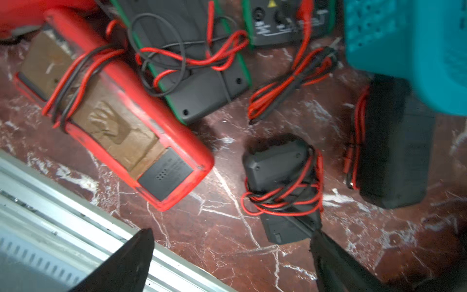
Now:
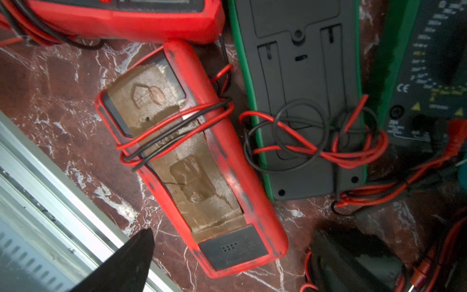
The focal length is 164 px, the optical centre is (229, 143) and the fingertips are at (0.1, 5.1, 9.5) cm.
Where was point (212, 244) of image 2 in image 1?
[148, 176]
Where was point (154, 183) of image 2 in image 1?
[83, 137]
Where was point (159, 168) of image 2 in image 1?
[81, 121]
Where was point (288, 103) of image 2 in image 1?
[162, 32]
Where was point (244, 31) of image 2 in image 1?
out of view
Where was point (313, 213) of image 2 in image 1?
[241, 135]
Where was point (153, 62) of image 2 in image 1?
[42, 30]
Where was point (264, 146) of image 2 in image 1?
[157, 75]
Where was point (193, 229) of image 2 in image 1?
[128, 168]
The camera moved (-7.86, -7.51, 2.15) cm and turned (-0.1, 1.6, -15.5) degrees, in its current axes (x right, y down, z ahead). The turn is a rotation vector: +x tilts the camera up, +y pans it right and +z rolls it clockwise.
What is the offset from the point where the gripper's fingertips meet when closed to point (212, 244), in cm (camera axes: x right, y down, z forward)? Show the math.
Same point in image 1: (148, 176)
Lens distortion: small
Without the rotation = (148, 176) rotated by (0.1, -1.6, 15.5) degrees = (136, 152)
Shift in y = 152 - 244 = -92 px
Pixels from centre = 152 - 143 = 9 px
Depth = (focal length * move down - pixels from centre * move ahead) / shift = (164 * (-7.51) - 9 * 2.15) / (-92) = (-1231.64 - 19.35) / (-92) = -1250.99 / (-92) = 13.6 cm
Right of the camera ~ -1.4 cm
Down from the camera ~ 7.8 cm
Offset = (right, down, depth) - fingertips = (-1.4, 7.8, 13.6) - (0.1, 5.1, 9.5) = (-1.5, 2.7, 4.1) cm
Would the fingertips close on that exact spot? no
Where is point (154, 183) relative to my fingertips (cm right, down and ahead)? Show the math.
Same point in image 1: (83, 137)
Lens distortion: small
Without the rotation = (83, 137) rotated by (0.1, -1.6, 15.5) degrees = (82, 96)
Shift in y = 96 - 183 = -87 px
Pixels from centre = 96 - 143 = -47 px
Depth = (focal length * move down - pixels from centre * move ahead) / shift = (164 * (-7.51) - (-47) * 2.15) / (-87) = (-1231.64 - (-101.05)) / (-87) = -1130.59 / (-87) = 13.0 cm
Right of the camera ~ -5.9 cm
Down from the camera ~ 3.0 cm
Offset = (right, down, depth) - fingertips = (-5.9, 3.0, 13.0) - (0.1, 5.1, 9.5) = (-6.0, -2.1, 3.5) cm
Would the fingertips close on that exact spot? no
